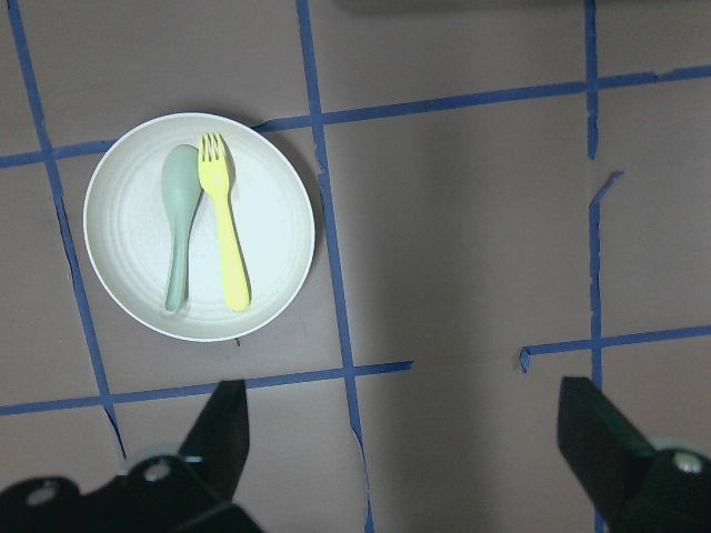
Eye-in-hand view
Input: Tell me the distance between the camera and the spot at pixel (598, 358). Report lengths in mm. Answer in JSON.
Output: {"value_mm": 500}
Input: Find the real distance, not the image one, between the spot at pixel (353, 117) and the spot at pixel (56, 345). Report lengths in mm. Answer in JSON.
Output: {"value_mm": 356}
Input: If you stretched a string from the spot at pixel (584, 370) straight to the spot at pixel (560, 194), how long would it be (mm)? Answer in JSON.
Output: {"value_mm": 173}
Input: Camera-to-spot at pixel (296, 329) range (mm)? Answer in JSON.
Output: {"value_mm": 495}
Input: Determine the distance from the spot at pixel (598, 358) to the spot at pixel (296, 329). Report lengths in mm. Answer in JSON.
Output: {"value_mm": 292}
